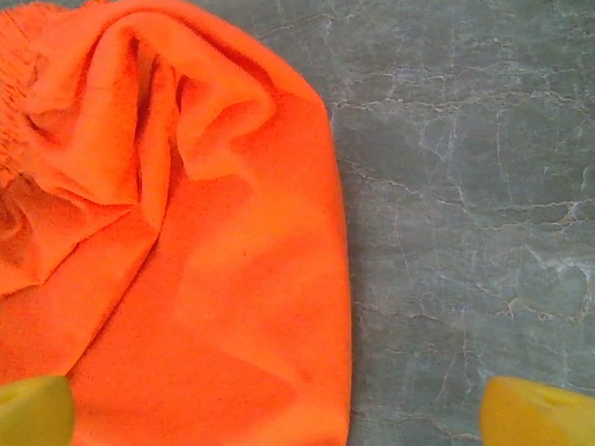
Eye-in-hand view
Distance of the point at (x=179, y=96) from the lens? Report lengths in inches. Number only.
9.6

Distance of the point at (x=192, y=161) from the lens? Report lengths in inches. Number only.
9.4

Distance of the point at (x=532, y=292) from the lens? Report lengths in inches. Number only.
9.1

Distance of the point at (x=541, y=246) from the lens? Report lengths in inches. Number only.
9.3

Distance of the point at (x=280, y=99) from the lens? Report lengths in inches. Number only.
8.8

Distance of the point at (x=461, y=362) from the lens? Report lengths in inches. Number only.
9.2

